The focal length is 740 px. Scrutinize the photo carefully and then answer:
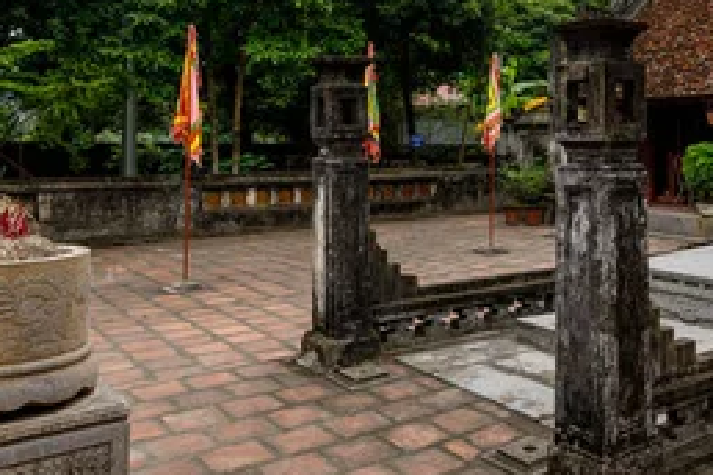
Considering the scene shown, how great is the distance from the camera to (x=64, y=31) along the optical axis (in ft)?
48.3

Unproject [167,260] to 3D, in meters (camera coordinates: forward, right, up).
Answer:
(11.93, -2.64, -0.26)

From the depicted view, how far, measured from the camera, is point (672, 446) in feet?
13.6

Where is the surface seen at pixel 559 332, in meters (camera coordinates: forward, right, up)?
(4.00, 1.12, -0.51)

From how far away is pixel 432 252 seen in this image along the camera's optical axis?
12143mm

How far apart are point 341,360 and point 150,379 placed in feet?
4.77

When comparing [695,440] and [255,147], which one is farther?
[255,147]

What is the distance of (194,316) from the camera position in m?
8.40

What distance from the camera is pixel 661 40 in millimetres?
14516

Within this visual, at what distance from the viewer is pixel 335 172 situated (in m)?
6.01

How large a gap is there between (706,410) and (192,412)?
3402 mm

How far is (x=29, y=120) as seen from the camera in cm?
1708

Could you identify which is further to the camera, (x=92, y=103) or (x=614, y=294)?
(x=92, y=103)

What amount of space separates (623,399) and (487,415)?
60.5 inches

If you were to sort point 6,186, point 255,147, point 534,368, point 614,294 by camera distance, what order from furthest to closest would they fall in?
point 255,147, point 6,186, point 534,368, point 614,294

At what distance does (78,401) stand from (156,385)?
2.18m

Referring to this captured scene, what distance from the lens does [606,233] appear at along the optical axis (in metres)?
3.67

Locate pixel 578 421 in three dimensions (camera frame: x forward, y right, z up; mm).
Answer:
(3937, 1193, -962)

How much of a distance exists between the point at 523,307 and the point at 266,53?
9.21 meters

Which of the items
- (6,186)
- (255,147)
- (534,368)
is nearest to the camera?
(534,368)

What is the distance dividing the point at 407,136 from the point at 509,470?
19336mm

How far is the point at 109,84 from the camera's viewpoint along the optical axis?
14374 millimetres

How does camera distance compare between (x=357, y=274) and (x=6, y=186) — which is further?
(x=6, y=186)
